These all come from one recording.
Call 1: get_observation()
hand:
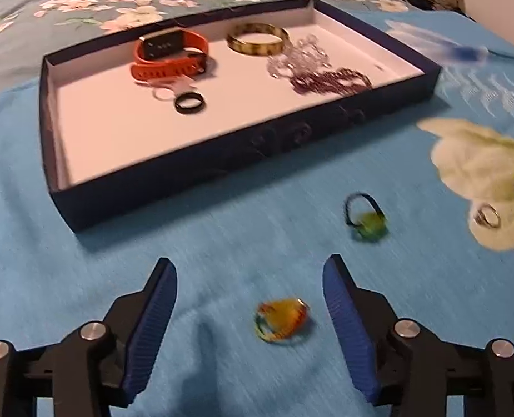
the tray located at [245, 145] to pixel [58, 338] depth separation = 2.2 inches
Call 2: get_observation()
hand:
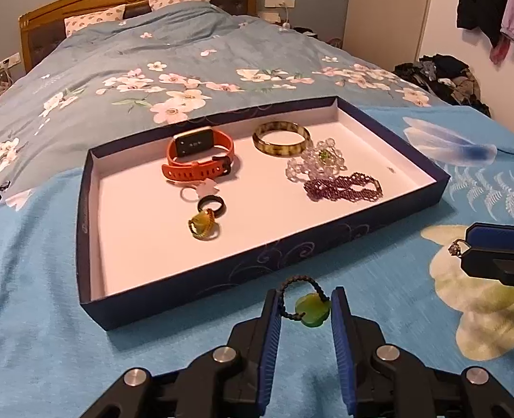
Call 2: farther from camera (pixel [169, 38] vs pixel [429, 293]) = pixel [169, 38]
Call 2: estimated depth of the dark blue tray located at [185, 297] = 6.7 inches
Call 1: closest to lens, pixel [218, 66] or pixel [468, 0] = pixel [218, 66]
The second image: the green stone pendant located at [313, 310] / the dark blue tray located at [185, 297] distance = 3.4 inches
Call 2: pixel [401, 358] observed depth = 2.7 inches
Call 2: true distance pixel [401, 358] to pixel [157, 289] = 5.1 inches
